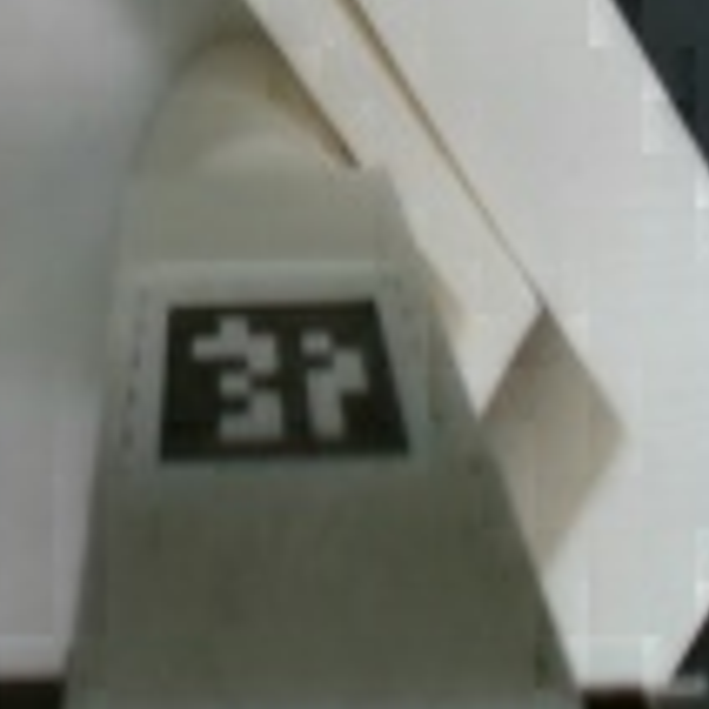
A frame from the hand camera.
(1) Camera-to-spot at (83, 304) range?
1: 156 millimetres 2: 223 millimetres
Solution: 1
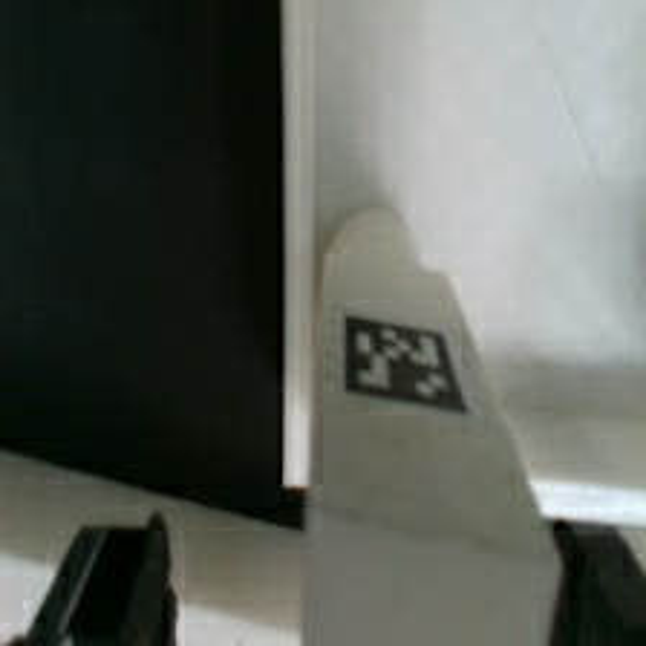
(2) Camera-to-spot at (393, 211) range?
1: 91 millimetres 2: 142 millimetres
Solution: 2
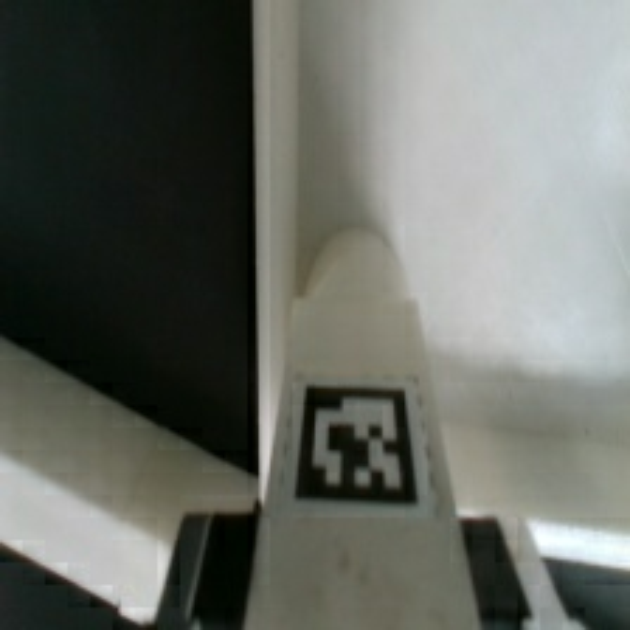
(3) Camera-to-spot at (80, 487) range?
1: 102 millimetres 2: 144 millimetres
Solution: 2
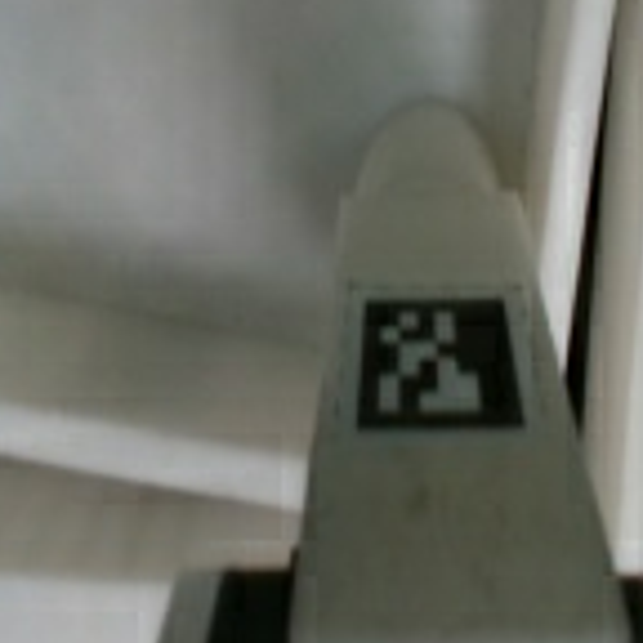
(4) Camera-to-spot at (247, 256) range?
1: 95 millimetres 2: 256 millimetres 3: 156 millimetres 4: 58 millimetres
Solution: 3
